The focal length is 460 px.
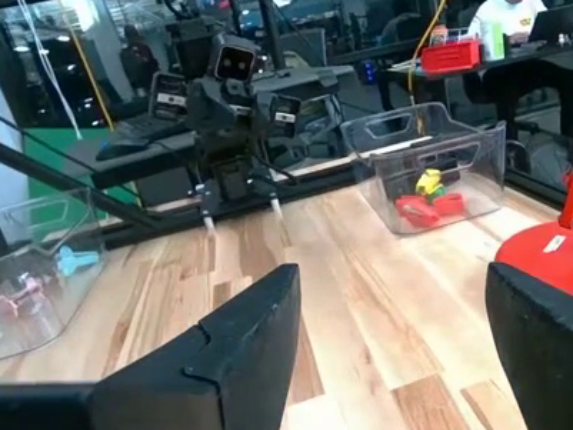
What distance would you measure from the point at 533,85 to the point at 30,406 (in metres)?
3.406

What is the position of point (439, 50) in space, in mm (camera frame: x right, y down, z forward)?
(844, -909, 2429)

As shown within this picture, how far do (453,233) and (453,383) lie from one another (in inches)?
9.43

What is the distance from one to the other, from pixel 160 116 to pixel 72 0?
3507 millimetres

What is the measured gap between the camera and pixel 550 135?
10.685ft

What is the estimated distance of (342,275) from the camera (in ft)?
1.644

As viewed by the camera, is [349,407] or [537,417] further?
[349,407]

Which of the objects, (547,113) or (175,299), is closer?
(175,299)

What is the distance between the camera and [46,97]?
3.652 meters

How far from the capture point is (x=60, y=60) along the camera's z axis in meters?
3.587

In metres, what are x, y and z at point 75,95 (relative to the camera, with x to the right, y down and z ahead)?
(-1.550, -0.898, 3.660)

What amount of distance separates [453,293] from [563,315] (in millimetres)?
364

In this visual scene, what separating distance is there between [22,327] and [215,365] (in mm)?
538

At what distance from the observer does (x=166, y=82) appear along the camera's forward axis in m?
0.555

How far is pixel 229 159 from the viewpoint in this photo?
74.1 centimetres

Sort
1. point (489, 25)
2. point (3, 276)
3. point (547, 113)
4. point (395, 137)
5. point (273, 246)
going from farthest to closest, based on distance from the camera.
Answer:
1. point (547, 113)
2. point (489, 25)
3. point (395, 137)
4. point (273, 246)
5. point (3, 276)

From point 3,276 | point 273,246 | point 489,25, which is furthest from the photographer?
point 489,25

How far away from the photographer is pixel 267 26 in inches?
69.36

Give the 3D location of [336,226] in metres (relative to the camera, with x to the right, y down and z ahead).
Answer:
(0.071, 0.015, 0.632)

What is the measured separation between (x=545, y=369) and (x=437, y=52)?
8.725 feet

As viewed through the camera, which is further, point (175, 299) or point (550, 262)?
point (175, 299)

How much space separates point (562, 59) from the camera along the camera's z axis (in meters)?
2.760

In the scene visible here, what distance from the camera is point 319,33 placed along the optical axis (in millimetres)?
3374
